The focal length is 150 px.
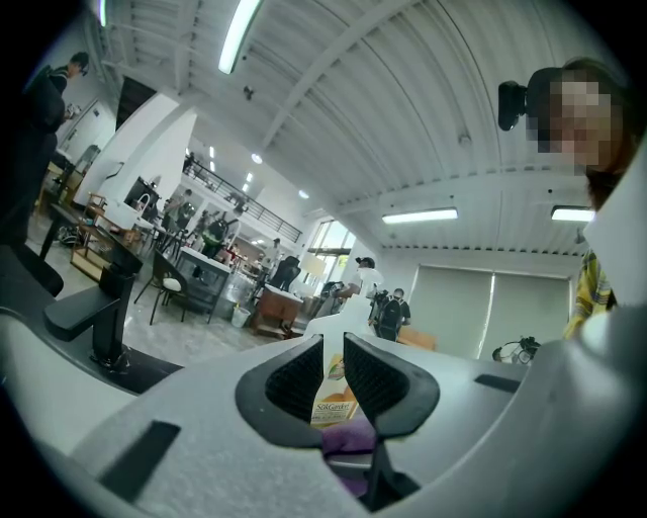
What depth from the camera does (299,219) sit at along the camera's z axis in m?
5.53

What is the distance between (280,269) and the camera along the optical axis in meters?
2.79

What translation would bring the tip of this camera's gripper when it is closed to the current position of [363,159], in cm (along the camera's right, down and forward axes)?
(47.2, -153.9, 188.7)

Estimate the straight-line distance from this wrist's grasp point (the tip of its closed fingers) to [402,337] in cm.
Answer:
358.0

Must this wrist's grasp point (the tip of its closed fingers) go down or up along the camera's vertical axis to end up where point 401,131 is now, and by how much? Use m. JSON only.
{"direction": "up", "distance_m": 1.548}

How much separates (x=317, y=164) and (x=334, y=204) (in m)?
0.99

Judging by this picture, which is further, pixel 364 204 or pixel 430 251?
pixel 430 251

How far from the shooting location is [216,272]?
5.729ft

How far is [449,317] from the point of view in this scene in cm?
272.0

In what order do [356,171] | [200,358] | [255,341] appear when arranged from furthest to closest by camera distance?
[356,171] → [255,341] → [200,358]

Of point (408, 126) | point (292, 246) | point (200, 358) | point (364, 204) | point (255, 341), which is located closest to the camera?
point (200, 358)

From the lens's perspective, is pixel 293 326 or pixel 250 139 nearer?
pixel 250 139

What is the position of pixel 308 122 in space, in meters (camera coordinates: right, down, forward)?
(-0.304, -1.896, 1.689)

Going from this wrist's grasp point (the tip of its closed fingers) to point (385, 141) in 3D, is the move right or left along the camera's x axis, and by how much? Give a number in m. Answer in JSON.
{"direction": "right", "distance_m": 0.679}

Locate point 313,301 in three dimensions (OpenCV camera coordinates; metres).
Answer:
(-0.512, 1.277, 4.528)

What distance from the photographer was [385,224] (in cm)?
335.2

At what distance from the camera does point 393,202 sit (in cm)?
254.2

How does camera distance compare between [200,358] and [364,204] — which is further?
[364,204]

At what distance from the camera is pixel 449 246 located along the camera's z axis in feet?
9.75

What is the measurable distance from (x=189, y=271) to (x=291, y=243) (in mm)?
3870

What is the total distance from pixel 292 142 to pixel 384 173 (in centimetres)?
156.4

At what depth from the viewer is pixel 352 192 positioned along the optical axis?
2818 mm

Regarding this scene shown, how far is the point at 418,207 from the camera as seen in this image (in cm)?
241.4

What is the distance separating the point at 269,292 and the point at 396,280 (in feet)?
10.41

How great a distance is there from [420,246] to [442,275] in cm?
91.0

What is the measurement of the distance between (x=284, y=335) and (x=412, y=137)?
11.219 feet

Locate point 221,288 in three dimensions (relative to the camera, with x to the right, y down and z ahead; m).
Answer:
(-1.485, 0.395, 1.816)
